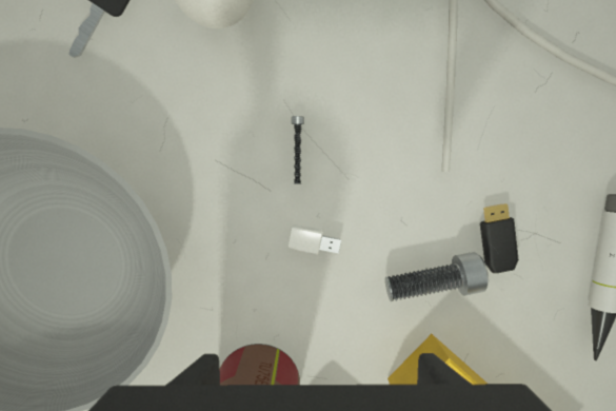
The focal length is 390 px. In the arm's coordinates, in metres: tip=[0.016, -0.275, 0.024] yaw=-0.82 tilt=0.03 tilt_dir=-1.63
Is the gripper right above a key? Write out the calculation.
Key: pixel (102, 1)
Spot straight below the gripper: (315, 293)
Offset right in the image ~ -0.117 m
Offset up in the image ~ 0.169 m
Image right, in the arm's axes = (cos(yaw), sin(yaw)) = (cos(-0.82), sin(-0.82)) = (0.682, -0.731)
Image up, in the arm's axes = (-sin(yaw), cos(yaw)) = (0.731, 0.682)
Move = offset right * image right + offset up * image up = -0.117 * (0.682, -0.731) + 0.169 * (0.731, 0.682) = (0.044, 0.201) m
New position = tip + move = (0.016, -0.275) + (0.044, 0.201) = (0.060, -0.074) m
Distance to move = sqrt(0.044**2 + 0.201**2) = 0.206 m
Lined up (within 0.02 m)? 0.206 >= 0.02, so no
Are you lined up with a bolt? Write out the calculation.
Bolt: pixel (441, 278)
Spot straight below the gripper: (315, 293)
Offset right in the image ~ 0.073 m
Offset up in the image ~ 0.015 m
Image right, in the arm's axes = (cos(yaw), sin(yaw)) = (cos(-0.82), sin(-0.82)) = (0.682, -0.731)
Image up, in the arm's axes = (-sin(yaw), cos(yaw)) = (0.731, 0.682)
Move = offset right * image right + offset up * image up = 0.073 * (0.682, -0.731) + 0.015 * (0.731, 0.682) = (0.061, -0.043) m
New position = tip + move = (0.016, -0.275) + (0.061, -0.043) = (0.077, -0.318) m
Distance to move = sqrt(0.061**2 + (-0.043)**2) = 0.075 m
Lined up (within 0.02 m)? 0.075 >= 0.02, so no
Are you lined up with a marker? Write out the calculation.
Marker: pixel (612, 265)
Spot straight below the gripper: (315, 293)
Offset right in the image ~ 0.179 m
Offset up in the image ~ 0.022 m
Image right, in the arm's axes = (cos(yaw), sin(yaw)) = (cos(-0.82), sin(-0.82)) = (0.682, -0.731)
Image up, in the arm's axes = (-sin(yaw), cos(yaw)) = (0.731, 0.682)
Move = offset right * image right + offset up * image up = 0.179 * (0.682, -0.731) + 0.022 * (0.731, 0.682) = (0.138, -0.116) m
New position = tip + move = (0.016, -0.275) + (0.138, -0.116) = (0.154, -0.391) m
Distance to move = sqrt(0.138**2 + (-0.116)**2) = 0.180 m
Lined up (within 0.02 m)? 0.180 >= 0.02, so no
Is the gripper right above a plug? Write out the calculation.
Plug: pixel (312, 240)
Spot straight below the gripper: (315, 293)
Offset right in the image ~ -0.003 m
Offset up in the image ~ 0.037 m
Image right, in the arm's axes = (cos(yaw), sin(yaw)) = (cos(-0.82), sin(-0.82)) = (0.682, -0.731)
Image up, in the arm's axes = (-sin(yaw), cos(yaw)) = (0.731, 0.682)
Move = offset right * image right + offset up * image up = -0.003 * (0.682, -0.731) + 0.037 * (0.731, 0.682) = (0.025, 0.027) m
New position = tip + move = (0.016, -0.275) + (0.025, 0.027) = (0.041, -0.248) m
Distance to move = sqrt(0.025**2 + 0.027**2) = 0.037 m
Lined up (within 0.02 m)? 0.037 >= 0.02, so no
